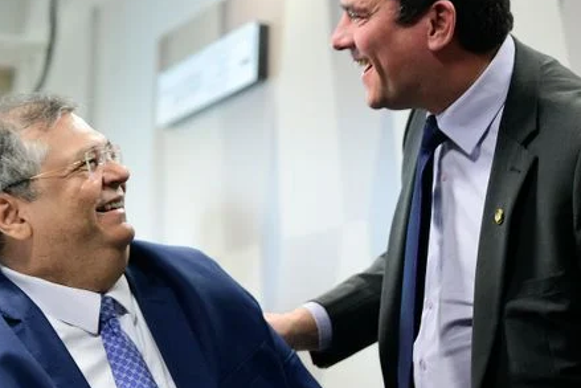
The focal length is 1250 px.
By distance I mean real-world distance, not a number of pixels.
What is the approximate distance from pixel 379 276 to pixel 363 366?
1.85 feet

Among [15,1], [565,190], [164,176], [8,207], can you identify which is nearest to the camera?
[565,190]

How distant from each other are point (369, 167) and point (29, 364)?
112 cm

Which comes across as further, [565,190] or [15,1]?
[15,1]

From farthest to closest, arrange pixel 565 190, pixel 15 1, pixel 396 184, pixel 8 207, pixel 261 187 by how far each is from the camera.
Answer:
pixel 15 1, pixel 261 187, pixel 396 184, pixel 8 207, pixel 565 190

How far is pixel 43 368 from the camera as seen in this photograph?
1.82 m

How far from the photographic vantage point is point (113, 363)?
190cm

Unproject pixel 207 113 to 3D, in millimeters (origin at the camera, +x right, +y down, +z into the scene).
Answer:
(-237, -230, 3544)

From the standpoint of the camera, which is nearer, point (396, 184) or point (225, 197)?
point (396, 184)

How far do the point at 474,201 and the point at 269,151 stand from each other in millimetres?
1367

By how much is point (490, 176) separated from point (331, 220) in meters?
1.11

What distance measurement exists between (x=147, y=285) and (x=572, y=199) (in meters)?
0.73

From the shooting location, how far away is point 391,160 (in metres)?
2.64

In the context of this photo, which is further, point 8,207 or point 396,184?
point 396,184

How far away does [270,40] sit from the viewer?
3.19 m

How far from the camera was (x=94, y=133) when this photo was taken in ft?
6.67

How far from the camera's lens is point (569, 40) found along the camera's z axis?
2178 millimetres

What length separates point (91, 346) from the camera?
193cm

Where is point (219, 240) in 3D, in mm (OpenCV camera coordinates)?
(-198, 128, 3457)

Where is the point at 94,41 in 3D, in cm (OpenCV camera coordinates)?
(-71, -55, 449)

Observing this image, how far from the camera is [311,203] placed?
9.70 ft

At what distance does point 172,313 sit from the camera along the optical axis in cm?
200

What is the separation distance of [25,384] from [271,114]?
150 cm
